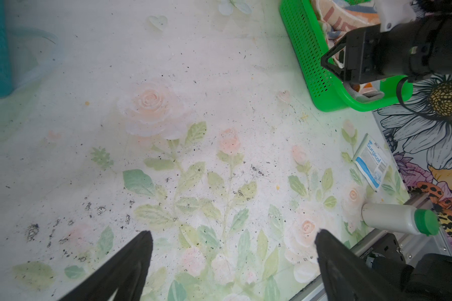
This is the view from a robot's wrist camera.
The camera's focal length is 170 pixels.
Counting only the direction the gripper points, the white bottle is ahead of the jaw tips by one hundred sixty millimetres.
The arm's lateral step to align the jaws with the white bottle is three hundred nineteen millimetres right.
